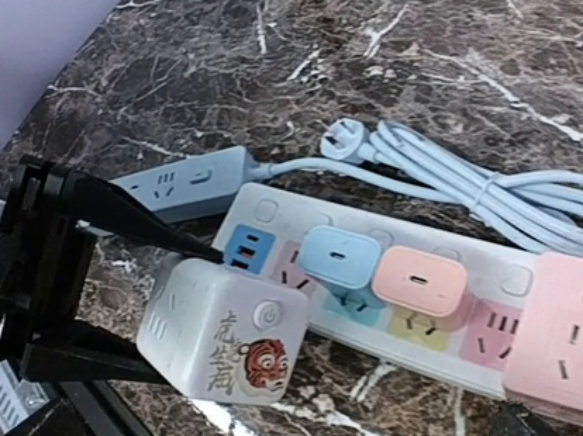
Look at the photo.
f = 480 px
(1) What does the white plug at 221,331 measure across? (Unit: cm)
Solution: It measures about 7.3cm.
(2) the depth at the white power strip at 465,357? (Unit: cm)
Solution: It's 22.4cm away.
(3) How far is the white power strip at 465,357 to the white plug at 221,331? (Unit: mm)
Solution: Around 125mm, point to point.
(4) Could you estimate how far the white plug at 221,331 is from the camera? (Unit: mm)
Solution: It's about 188mm away.
